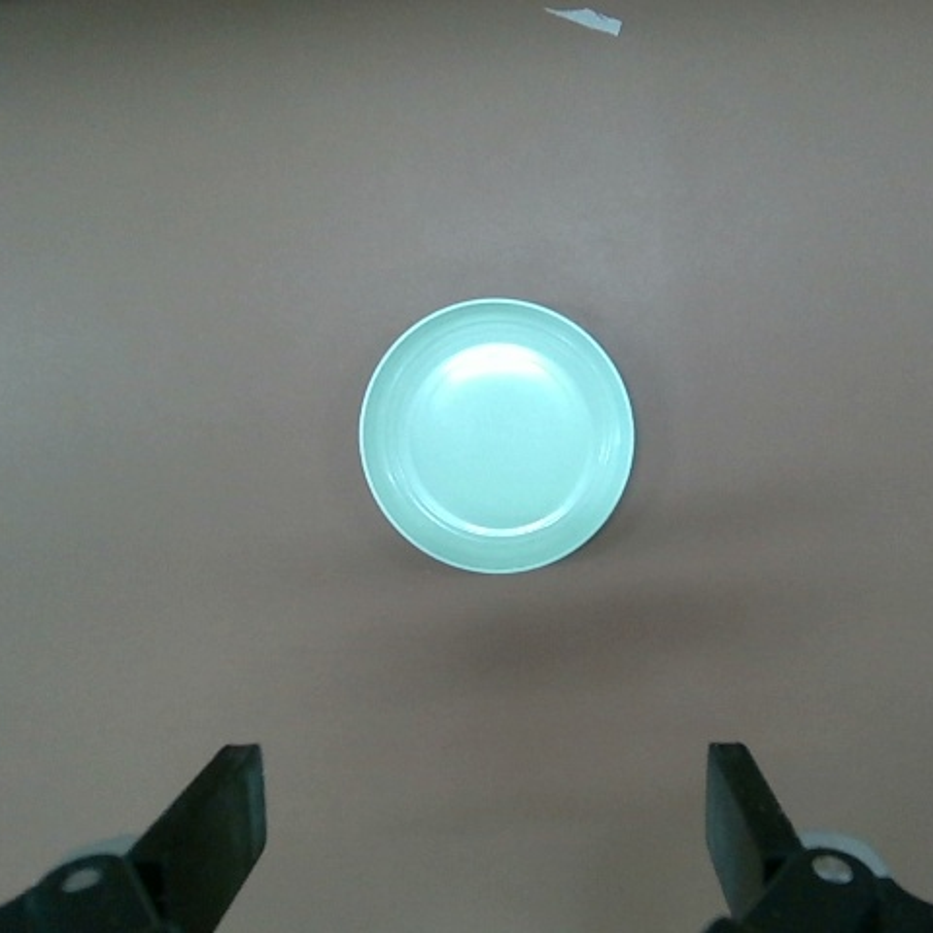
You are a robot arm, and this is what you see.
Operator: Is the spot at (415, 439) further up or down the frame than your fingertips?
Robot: Up
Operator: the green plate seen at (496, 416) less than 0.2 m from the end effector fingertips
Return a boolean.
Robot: False
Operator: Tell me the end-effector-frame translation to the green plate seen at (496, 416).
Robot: 0.018 m left, 0.070 m up, 0.394 m forward
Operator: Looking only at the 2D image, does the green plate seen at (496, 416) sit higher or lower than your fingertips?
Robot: Higher
